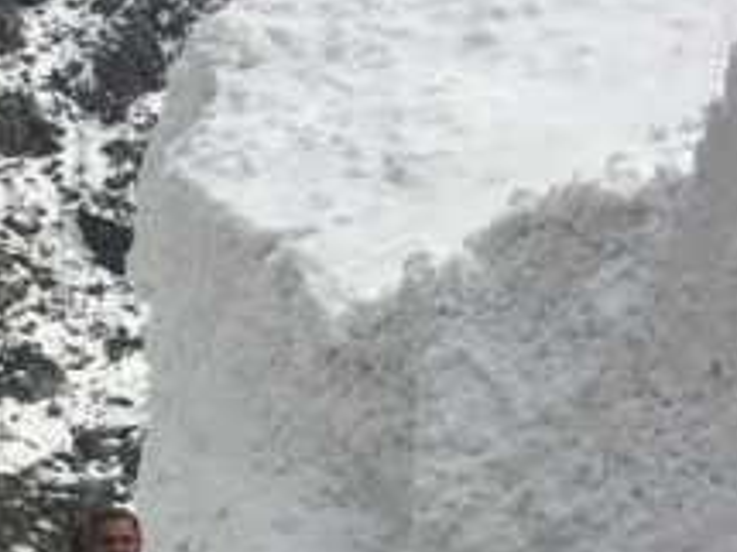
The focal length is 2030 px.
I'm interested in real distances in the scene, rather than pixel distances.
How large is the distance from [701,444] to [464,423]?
106 cm

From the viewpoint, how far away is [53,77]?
140ft

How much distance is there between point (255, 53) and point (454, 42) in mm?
1108

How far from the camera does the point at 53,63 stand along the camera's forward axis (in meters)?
43.2

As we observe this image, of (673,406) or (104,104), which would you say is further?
(104,104)

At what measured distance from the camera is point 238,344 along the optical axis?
386 inches

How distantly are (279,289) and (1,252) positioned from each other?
88.3 ft

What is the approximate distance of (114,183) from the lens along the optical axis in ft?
129

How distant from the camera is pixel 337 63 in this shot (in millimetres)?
11158

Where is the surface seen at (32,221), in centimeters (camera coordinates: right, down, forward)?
(-622, -104, 3736)

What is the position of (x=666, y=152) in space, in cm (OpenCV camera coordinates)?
(127, -53, 908)

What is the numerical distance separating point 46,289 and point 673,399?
92.1 ft

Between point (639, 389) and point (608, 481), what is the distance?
1.28 ft

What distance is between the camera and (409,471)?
8169 millimetres

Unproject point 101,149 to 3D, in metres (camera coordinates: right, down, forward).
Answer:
(-5.39, -2.58, 40.84)

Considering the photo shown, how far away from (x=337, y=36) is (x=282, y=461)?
3.18 m

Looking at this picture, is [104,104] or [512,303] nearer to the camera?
[512,303]

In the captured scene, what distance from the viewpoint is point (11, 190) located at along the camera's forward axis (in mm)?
38105

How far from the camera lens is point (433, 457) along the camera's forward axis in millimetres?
8074

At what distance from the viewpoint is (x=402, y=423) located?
8.39 metres
